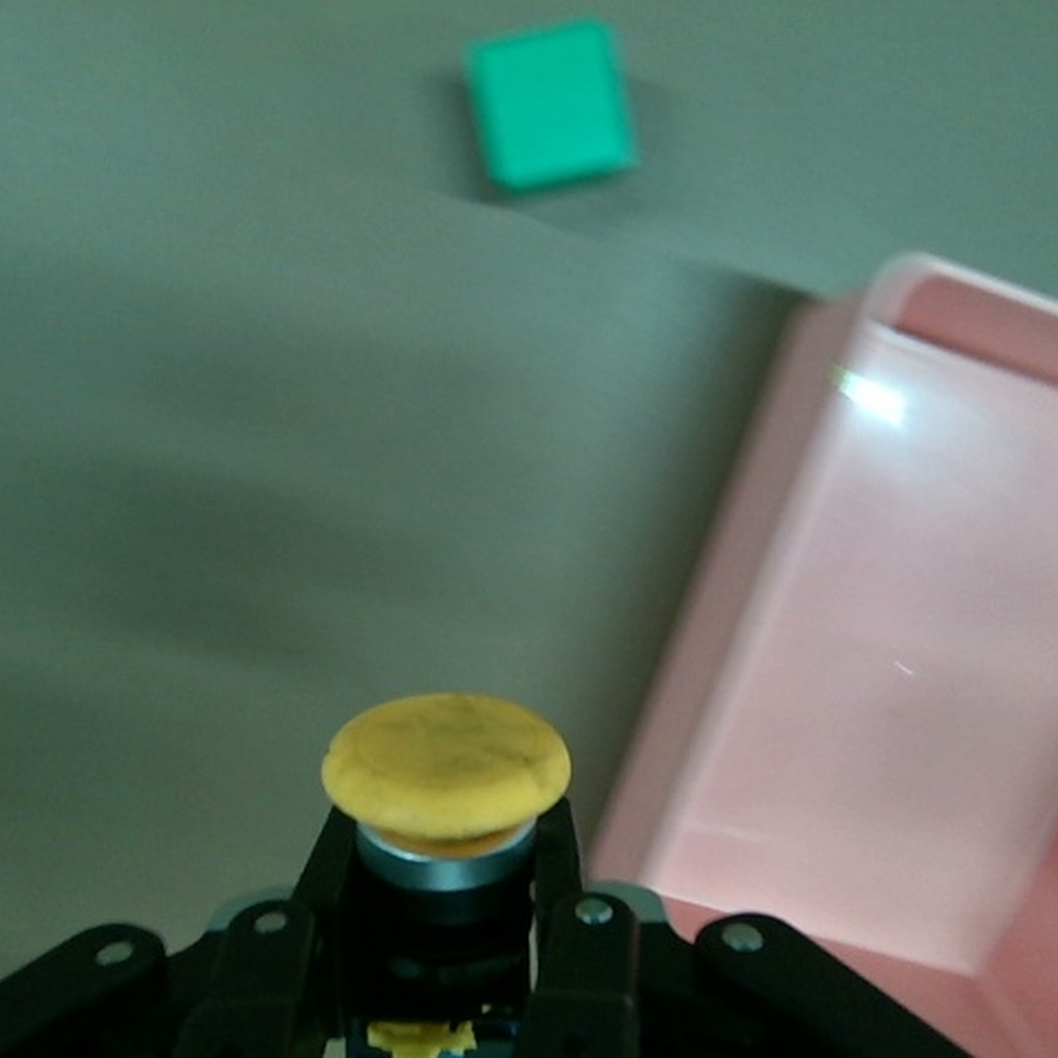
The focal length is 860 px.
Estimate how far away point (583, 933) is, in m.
0.112
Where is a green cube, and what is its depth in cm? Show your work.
Position in the image: (549, 87)
Opposite edges: (476, 121), (623, 91)
Apparent size = √((623 - 476)² + (121 - 91)²) = 150 px
True size ≈ 5.3 cm
Distance = focal length × true size / apparent size = 860 × 5.3 / 150 = 30.4 cm
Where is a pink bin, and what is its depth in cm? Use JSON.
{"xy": [922, 739], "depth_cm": 41.6}
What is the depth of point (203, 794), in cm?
41.8
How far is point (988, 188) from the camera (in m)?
0.355
